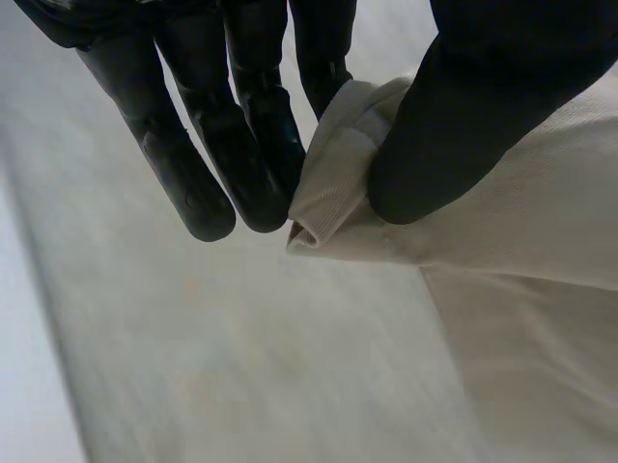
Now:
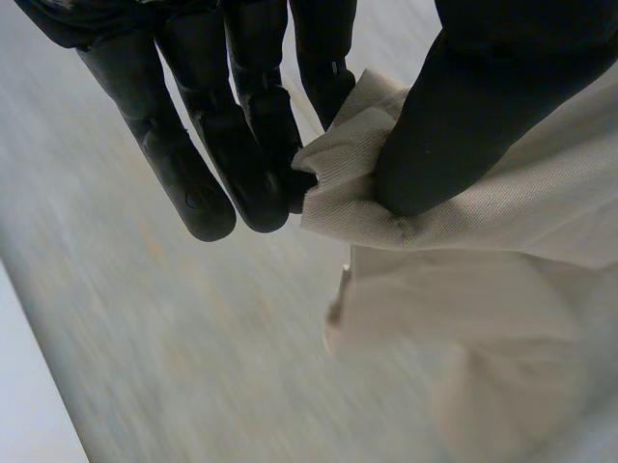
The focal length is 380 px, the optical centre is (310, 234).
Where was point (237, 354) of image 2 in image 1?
[262, 401]
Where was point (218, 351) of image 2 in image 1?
[243, 396]
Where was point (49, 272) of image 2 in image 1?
[78, 295]
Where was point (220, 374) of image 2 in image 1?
[243, 422]
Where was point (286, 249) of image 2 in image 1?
[322, 292]
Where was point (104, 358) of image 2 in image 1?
[125, 392]
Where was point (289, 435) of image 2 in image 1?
out of view
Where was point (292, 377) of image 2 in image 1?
[319, 432]
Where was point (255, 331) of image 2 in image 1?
[283, 378]
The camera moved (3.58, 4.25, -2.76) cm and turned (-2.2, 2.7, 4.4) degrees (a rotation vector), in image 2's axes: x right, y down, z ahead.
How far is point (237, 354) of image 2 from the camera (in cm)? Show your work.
Same point in image 1: (262, 401)
Lens distortion: small
Corrected for the turn = (262, 401) rotated by (2.2, -2.7, -4.4) degrees = (257, 389)
Disparity in y = 389 - 354 = 35 px
Pixels from centre = 389 - 234 = 155 px
Depth = (focal length × move down - pixels from centre × move ahead) / disparity = (380 × 4.25 - 155 × (-2.76)) / 35 = (1615 - (-427.8)) / 35 = 2042.8 / 35 = 58.4 cm
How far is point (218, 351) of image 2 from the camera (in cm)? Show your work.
Same point in image 1: (243, 396)
Lens distortion: small
Corrected for the turn = (243, 396) rotated by (2.2, -2.7, -4.4) degrees = (238, 386)
Disparity in y = 386 - 351 = 35 px
Pixels from centre = 386 - 234 = 152 px
Depth = (focal length × move down - pixels from centre × move ahead) / disparity = (380 × 4.25 - 152 × (-2.76)) / 35 = (1615 - (-419.52)) / 35 = 2034.52 / 35 = 58.1 cm
